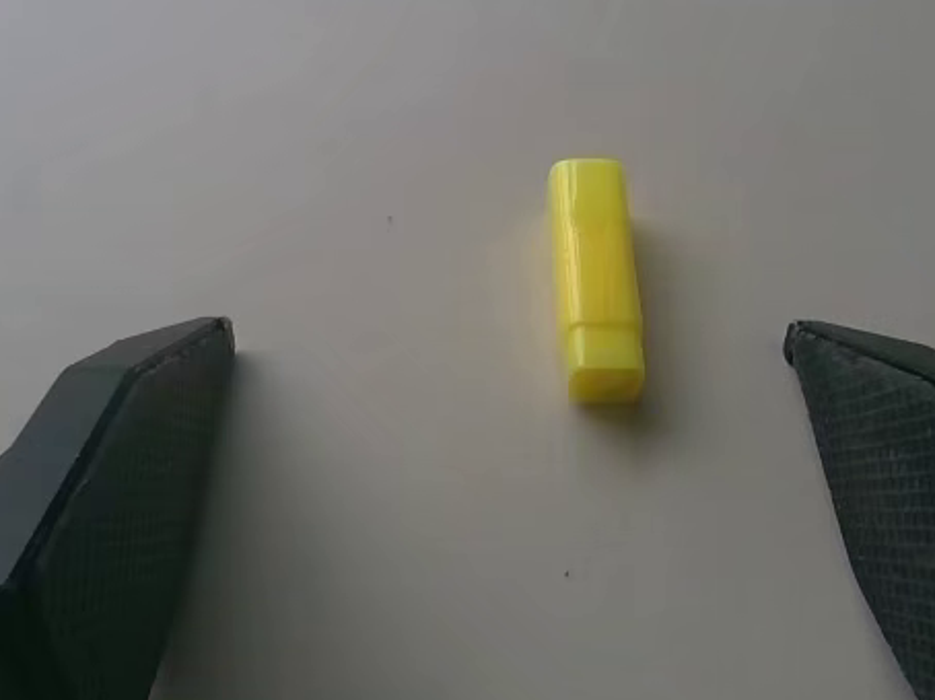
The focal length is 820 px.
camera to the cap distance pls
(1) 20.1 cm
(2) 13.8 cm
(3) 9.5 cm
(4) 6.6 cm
3
